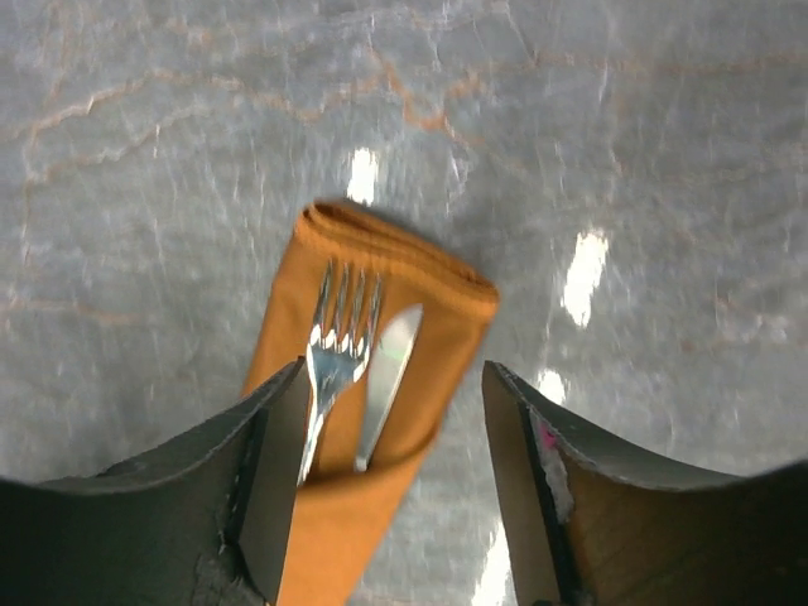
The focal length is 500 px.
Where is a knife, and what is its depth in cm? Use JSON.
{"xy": [392, 354], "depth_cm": 20.4}
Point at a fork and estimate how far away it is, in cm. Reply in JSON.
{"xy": [337, 356], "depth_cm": 20.6}
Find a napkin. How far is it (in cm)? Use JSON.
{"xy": [344, 514], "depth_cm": 22.4}
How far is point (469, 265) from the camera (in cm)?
19.7
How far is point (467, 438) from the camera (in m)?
0.221
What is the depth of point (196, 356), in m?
0.236
